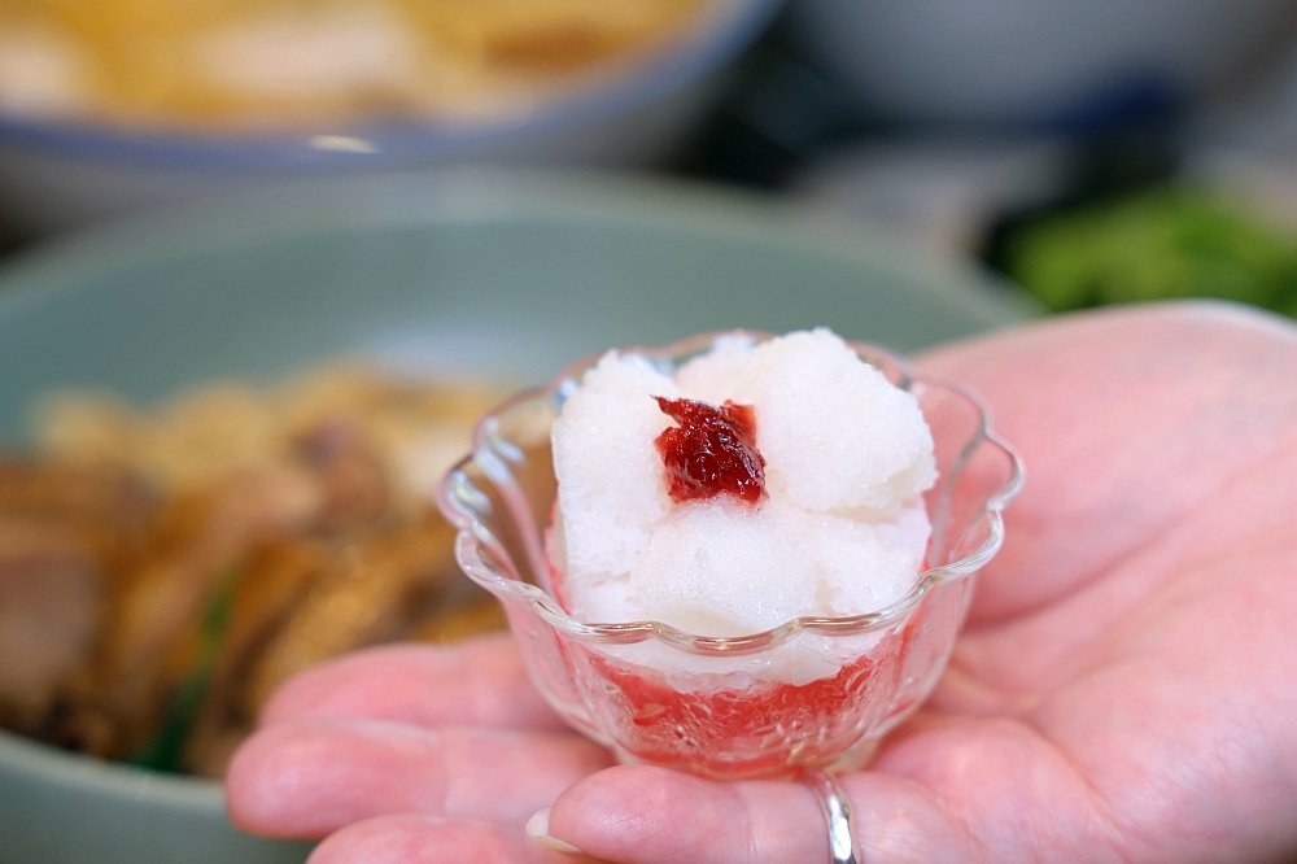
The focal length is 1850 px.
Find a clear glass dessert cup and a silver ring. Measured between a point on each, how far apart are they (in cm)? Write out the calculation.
Clear glass dessert cup: at (736, 676), depth ≈ 22.7 cm
Silver ring: at (834, 816), depth ≈ 22.8 cm
Gap in the image plane ≈ 2.1 cm
Depth gap = 22.8 − 22.7 = 0.1 cm
Total distance = √(gap in the image plane² + depth gap²) = √(2.1² + 0.1²) = 2.1 cm
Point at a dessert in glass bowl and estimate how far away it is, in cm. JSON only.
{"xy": [733, 545], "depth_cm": 22.6}
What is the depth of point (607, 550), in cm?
23.5
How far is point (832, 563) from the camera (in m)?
0.230
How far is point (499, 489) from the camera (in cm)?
26.5
